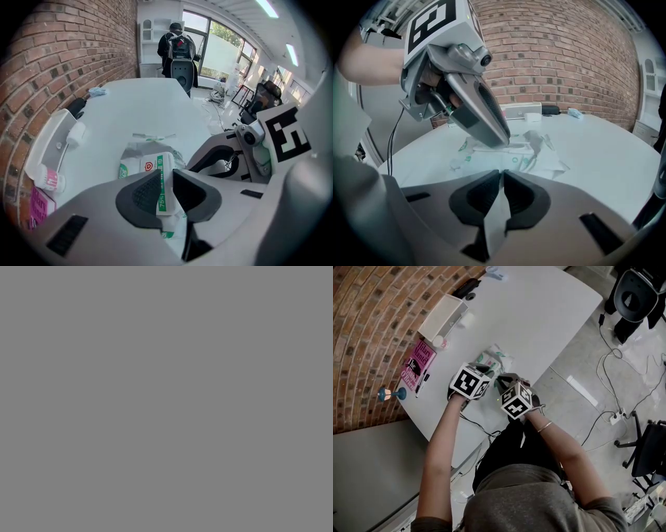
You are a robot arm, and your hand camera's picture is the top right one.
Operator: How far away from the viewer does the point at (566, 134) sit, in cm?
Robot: around 21.7 cm
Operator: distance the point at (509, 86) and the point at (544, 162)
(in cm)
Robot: around 51.7 cm
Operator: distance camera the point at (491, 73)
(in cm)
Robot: around 45.0 cm
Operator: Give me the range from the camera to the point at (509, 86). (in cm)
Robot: around 47.5 cm
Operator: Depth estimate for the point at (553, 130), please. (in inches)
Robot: around 10.2 in
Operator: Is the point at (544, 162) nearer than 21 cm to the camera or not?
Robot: yes
